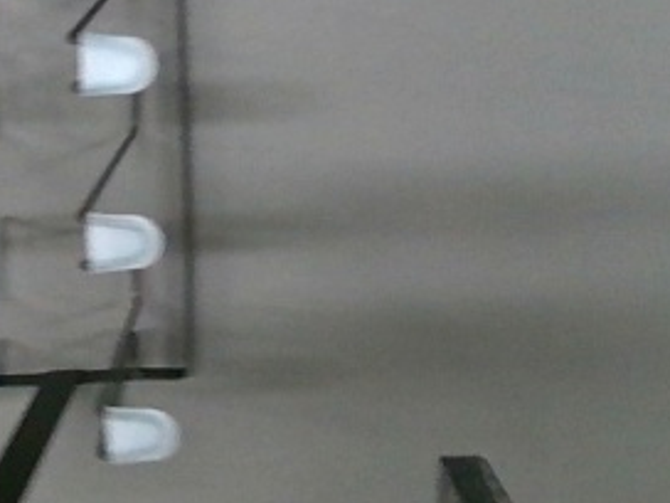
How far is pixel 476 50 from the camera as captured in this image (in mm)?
475

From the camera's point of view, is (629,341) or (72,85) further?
(629,341)

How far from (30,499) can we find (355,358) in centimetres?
19.5

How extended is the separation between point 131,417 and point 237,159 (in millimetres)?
172

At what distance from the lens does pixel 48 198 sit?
47.8 cm

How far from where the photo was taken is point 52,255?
0.486 m

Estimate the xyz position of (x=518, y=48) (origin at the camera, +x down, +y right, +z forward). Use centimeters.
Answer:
(-10.1, 8.9, 47.7)

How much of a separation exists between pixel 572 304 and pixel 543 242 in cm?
3.7

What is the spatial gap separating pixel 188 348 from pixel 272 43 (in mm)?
166

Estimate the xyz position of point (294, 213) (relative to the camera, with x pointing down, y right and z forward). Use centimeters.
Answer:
(-2.0, -2.2, 49.0)

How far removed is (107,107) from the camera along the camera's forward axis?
467 mm

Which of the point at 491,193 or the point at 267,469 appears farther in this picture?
the point at 267,469

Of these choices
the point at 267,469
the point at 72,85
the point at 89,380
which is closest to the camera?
the point at 72,85

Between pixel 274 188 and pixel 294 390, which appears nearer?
pixel 274 188

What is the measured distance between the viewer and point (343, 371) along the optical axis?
0.516 m

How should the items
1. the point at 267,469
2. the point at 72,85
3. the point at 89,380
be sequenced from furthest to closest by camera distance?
1. the point at 267,469
2. the point at 89,380
3. the point at 72,85

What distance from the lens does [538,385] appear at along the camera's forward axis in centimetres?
52.7

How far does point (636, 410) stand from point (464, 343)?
0.327 ft

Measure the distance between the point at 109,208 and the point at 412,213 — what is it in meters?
0.155

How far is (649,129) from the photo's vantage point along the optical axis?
19.43 inches

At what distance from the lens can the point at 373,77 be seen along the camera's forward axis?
47.4 centimetres

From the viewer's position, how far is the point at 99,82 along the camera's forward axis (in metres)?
0.318

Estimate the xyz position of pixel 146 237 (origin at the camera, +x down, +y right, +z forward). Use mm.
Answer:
(-5, -67, 333)
